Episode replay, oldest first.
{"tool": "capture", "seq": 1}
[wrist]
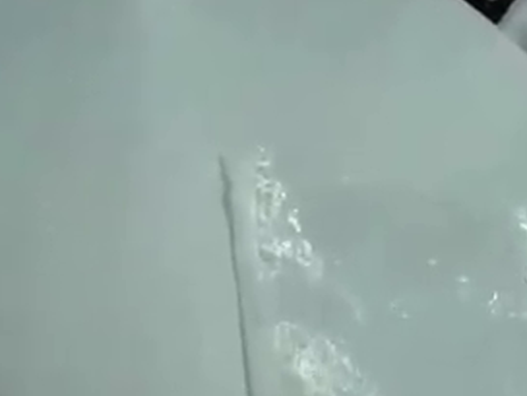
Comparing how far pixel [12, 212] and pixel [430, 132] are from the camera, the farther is pixel [430, 132].
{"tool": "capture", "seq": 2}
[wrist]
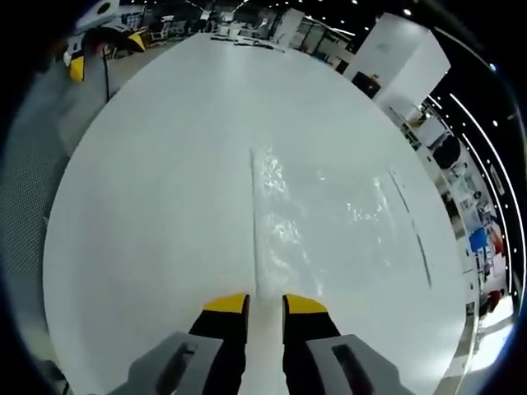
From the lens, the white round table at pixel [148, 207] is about thirteen centimetres away.
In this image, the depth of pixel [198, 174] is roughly sixteen centimetres.
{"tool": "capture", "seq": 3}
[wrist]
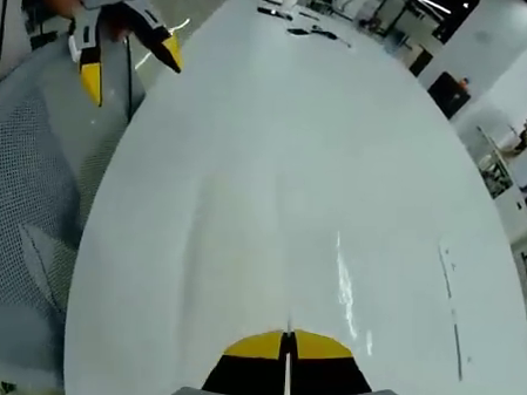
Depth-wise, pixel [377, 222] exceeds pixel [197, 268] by twelve centimetres.
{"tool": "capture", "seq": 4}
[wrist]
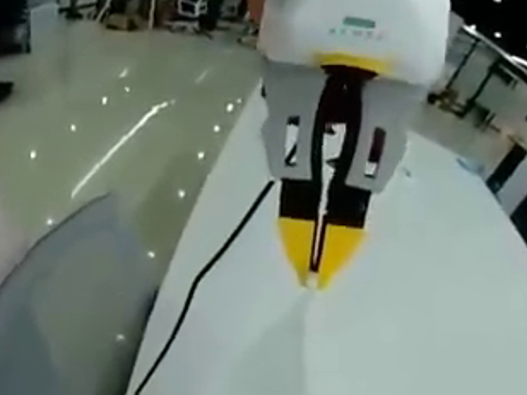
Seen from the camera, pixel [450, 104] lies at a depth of five hundred sixty-three centimetres.
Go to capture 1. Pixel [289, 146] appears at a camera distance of twenty-three centimetres.
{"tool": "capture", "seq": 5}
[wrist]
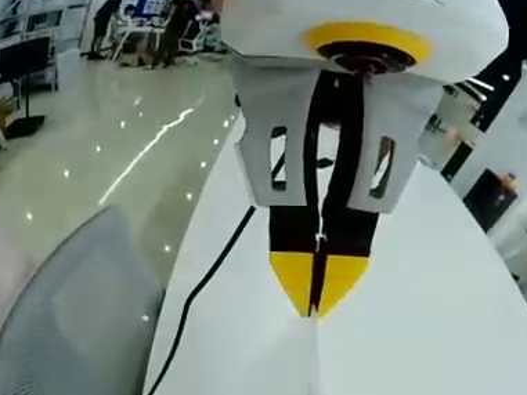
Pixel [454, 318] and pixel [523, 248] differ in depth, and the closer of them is pixel [454, 318].
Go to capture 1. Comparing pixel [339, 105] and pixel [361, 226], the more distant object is pixel [339, 105].
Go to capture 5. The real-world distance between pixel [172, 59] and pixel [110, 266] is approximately five hundred seventy-two centimetres.
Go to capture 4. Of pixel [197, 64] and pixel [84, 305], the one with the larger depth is pixel [197, 64].
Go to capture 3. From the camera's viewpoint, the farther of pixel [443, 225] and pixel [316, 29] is pixel [316, 29].
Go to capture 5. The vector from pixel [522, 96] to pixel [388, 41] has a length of three hundred seventy-nine centimetres.
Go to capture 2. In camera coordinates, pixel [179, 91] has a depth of twenty-two centimetres.
